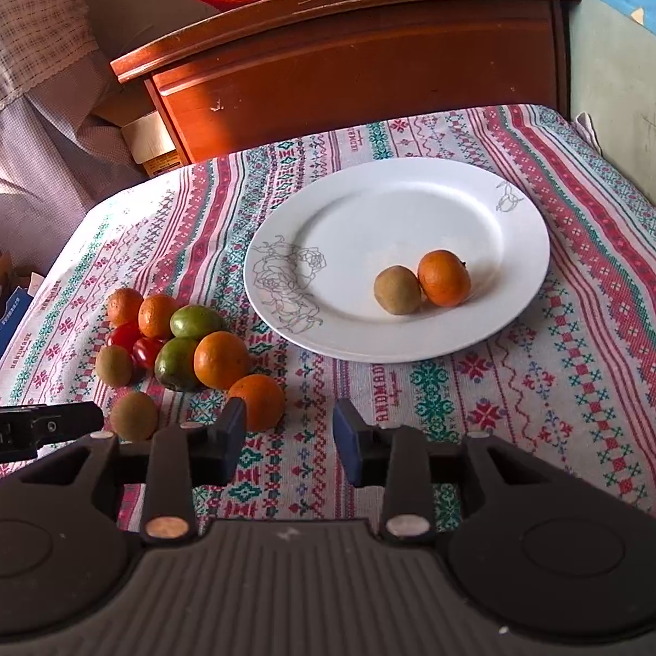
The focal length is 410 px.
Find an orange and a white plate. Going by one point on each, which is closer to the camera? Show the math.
Orange: pixel (259, 401), depth ≈ 19.3 cm
White plate: pixel (380, 206), depth ≈ 30.1 cm
Comparison: 19.3 < 30.1
Closer: orange
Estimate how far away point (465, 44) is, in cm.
30.8
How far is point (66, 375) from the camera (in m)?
0.276
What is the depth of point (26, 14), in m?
0.406
